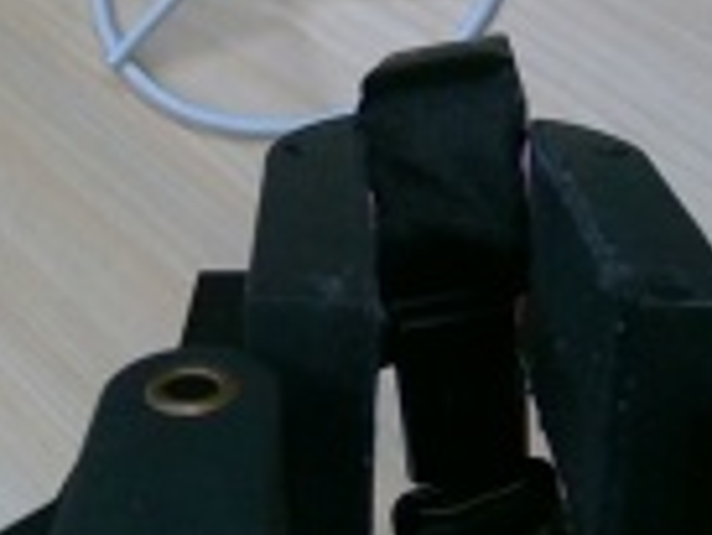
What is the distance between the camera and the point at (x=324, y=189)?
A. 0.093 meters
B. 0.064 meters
A

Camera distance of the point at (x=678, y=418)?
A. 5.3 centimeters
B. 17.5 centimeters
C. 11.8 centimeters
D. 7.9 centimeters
D

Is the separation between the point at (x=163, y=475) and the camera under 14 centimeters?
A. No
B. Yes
B

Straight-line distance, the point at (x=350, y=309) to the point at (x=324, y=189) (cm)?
1.8 centimeters

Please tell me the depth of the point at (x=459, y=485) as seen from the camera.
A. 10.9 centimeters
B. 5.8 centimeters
A

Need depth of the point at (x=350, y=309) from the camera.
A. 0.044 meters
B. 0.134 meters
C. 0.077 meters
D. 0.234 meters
C

